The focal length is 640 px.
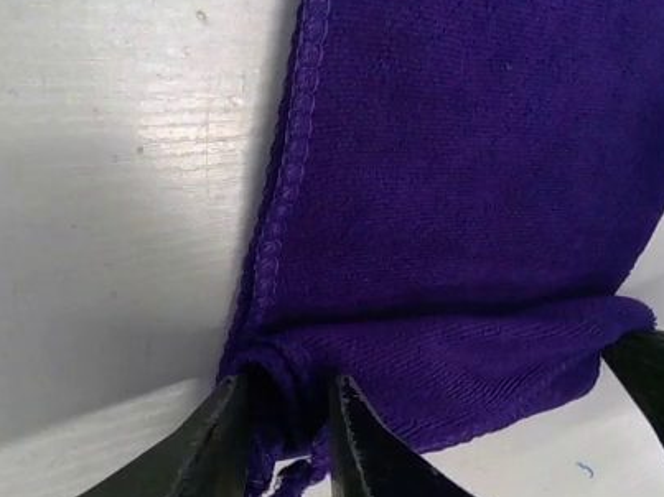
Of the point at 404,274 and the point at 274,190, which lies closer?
the point at 274,190

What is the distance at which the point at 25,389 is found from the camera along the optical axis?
133 mm

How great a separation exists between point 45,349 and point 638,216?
0.18 meters

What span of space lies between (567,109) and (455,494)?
0.12 meters

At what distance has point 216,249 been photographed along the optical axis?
142 mm

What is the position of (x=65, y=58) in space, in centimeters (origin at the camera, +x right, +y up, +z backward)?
(-4.6, 3.2, -11.0)

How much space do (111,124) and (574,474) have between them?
263 millimetres

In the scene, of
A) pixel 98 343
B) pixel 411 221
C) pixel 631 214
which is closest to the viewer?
pixel 98 343

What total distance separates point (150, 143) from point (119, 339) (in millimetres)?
45

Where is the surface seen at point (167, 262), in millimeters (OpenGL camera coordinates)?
(-35, -3, -137)

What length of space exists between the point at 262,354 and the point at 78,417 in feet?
0.14

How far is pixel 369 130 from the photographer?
144mm

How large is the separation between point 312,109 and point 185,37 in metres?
0.03

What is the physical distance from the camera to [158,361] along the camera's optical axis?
0.484ft

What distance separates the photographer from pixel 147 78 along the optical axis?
11.9cm

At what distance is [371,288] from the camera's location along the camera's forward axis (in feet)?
0.54

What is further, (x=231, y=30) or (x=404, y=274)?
(x=404, y=274)

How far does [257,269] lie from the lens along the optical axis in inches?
5.71

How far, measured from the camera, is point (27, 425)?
0.14m

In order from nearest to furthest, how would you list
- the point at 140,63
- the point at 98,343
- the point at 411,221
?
the point at 140,63 < the point at 98,343 < the point at 411,221

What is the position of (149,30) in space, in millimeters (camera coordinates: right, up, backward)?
(-33, 39, -115)

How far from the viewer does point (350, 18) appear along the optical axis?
0.427 ft

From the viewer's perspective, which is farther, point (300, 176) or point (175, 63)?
point (300, 176)
